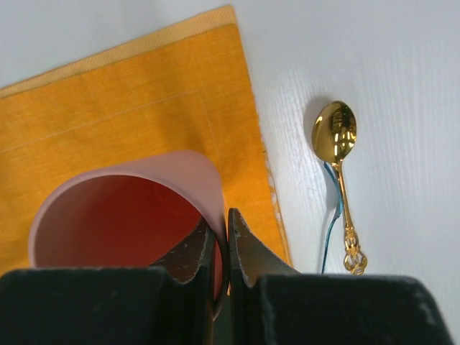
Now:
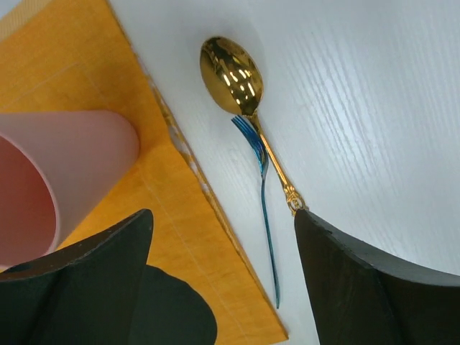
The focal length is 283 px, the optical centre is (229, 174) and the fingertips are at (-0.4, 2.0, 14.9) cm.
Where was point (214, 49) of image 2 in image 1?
[343, 118]
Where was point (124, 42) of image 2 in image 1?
[247, 84]
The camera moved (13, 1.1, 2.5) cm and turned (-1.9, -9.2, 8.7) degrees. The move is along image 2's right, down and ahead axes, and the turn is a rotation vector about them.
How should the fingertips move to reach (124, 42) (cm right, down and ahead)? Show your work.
In image 1: (247, 84)
Lens distortion: small
Without the rotation = (247, 84) rotated by (1.9, 9.2, -8.7) degrees = (279, 66)
Parallax in x = 279 - 124 = 155 px
Pixels from centre = 279 - 229 = 50 px
Depth = (focal length · move right - pixels from centre · move ahead) / parallax = (283 · 13 - 50 · 2.5) / 155 = (3679 - 125) / 155 = 3554 / 155 = 22.9 cm
Right of the camera ≈ -8.7 cm
Down from the camera ≈ -10.9 cm
Offset = (right, down, depth) - fingertips = (-8.7, -10.9, 22.9) - (-0.4, 2.0, 14.9) = (-8.3, -12.9, 8.0) cm
Would closing now pinch that exact spot? no
